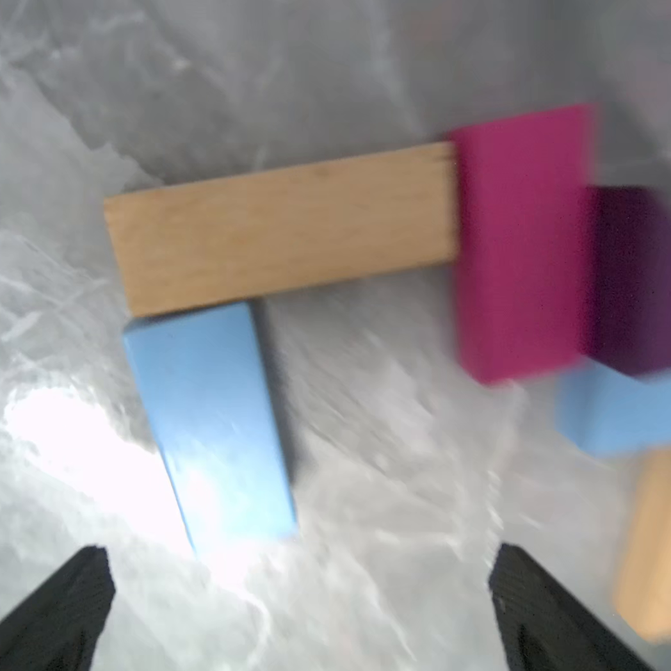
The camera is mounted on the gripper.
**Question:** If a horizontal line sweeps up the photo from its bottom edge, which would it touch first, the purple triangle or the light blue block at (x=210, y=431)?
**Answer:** the light blue block

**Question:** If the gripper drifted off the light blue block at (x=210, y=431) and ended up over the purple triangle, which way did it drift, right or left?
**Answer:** right

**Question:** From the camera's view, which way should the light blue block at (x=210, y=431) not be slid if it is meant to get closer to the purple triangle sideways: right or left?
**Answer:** left

